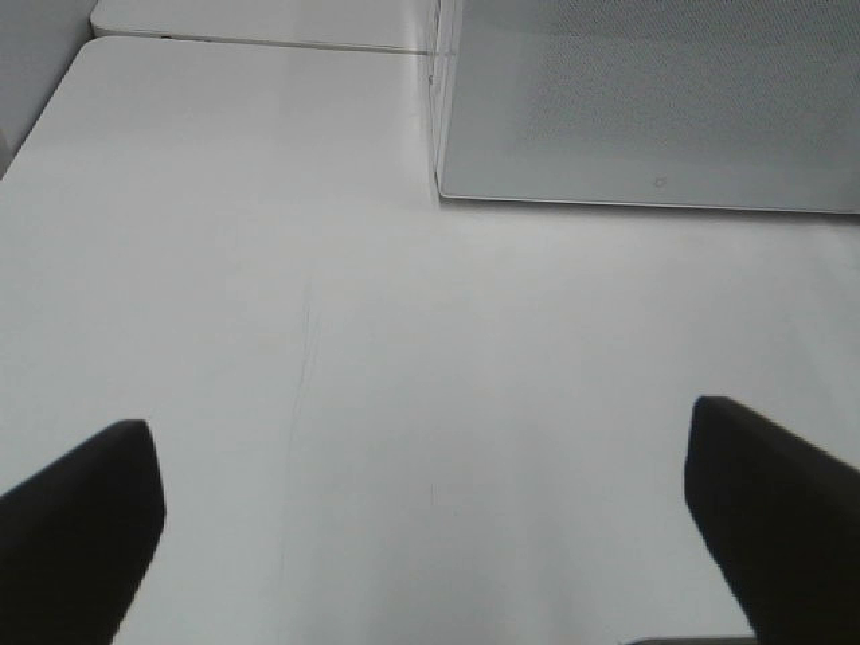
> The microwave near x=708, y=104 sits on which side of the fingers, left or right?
right
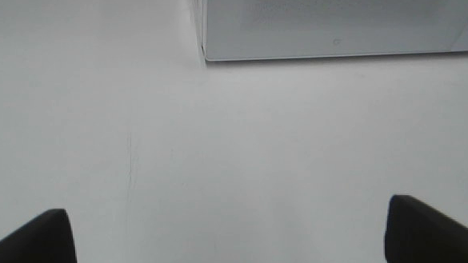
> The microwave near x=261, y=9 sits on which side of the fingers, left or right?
right
